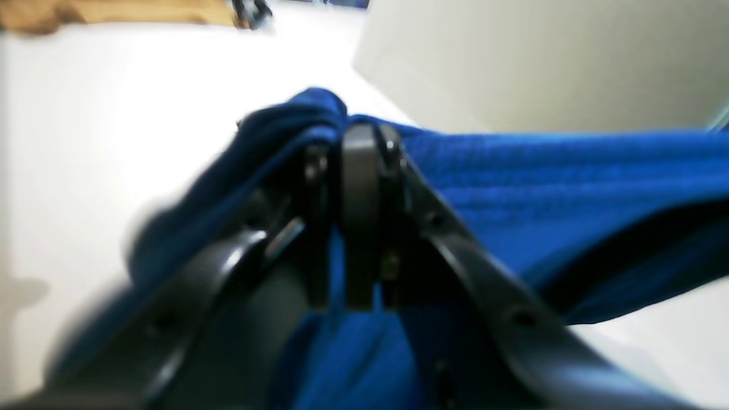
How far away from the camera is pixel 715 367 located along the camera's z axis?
661 millimetres

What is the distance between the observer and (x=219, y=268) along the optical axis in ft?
0.235

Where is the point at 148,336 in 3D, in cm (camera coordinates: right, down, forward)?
(-2.9, 1.8, 5.9)

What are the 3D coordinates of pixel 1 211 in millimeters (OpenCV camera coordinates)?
(-436, 8, 507)

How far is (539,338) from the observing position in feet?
0.200

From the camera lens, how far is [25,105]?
0.646 meters

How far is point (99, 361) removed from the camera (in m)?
0.055

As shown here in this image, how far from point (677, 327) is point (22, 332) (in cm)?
86.9

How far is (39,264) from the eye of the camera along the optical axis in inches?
18.68

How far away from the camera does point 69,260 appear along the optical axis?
0.487 metres

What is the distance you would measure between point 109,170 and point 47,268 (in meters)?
0.170

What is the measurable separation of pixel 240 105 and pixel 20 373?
0.516m

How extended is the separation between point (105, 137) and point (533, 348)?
72.3cm

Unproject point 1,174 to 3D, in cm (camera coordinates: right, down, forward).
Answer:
(-47.1, -4.0, 54.5)

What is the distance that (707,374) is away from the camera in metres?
0.646

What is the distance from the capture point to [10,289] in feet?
1.465

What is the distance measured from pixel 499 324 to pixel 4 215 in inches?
24.76
